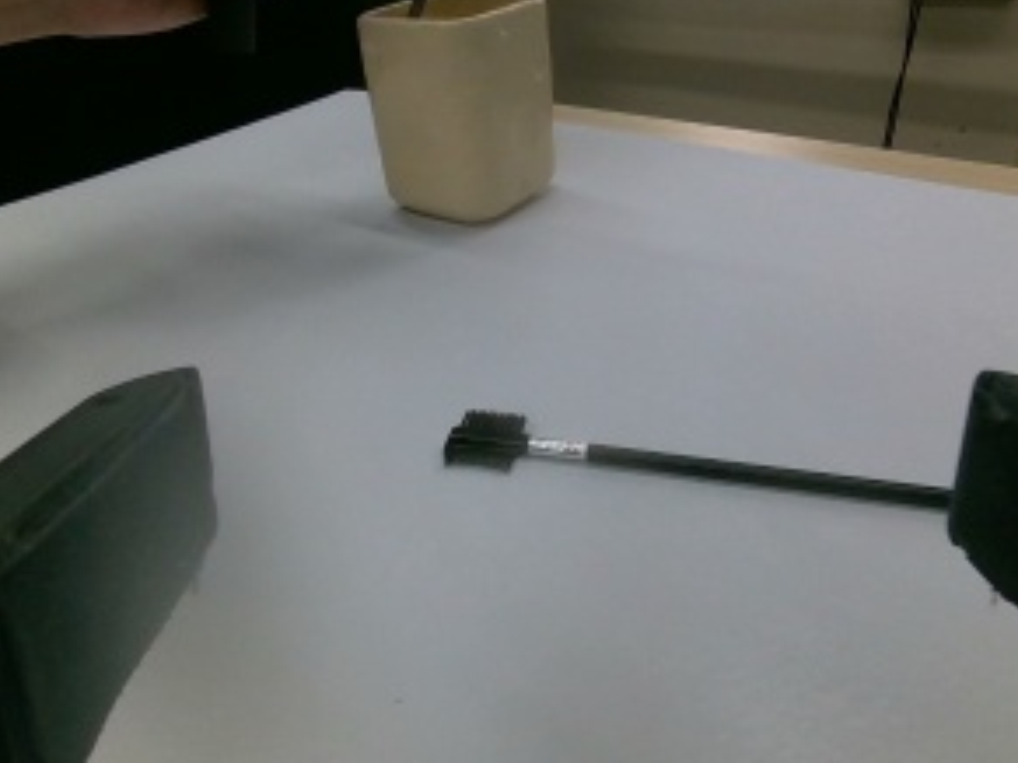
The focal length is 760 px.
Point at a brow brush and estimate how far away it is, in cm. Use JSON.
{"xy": [488, 439], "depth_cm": 26.5}
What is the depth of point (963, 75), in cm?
130.6
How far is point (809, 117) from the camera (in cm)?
148.1
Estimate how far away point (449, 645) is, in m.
0.201
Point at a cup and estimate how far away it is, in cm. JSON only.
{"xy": [456, 61], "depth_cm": 37.3}
